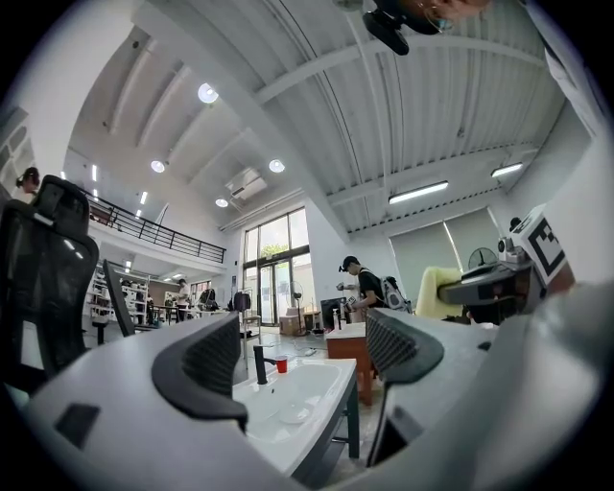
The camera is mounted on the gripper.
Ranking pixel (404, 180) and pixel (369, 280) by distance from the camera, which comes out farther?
pixel (404, 180)
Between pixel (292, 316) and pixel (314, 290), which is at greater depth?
pixel (314, 290)
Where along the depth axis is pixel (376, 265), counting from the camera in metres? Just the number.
3.71
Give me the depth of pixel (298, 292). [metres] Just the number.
4.75
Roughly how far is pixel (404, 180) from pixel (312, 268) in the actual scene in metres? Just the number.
3.35
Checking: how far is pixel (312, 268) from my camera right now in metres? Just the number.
4.47
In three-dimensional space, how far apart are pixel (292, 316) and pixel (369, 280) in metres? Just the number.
3.00
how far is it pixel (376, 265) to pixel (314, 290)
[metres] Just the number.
2.06
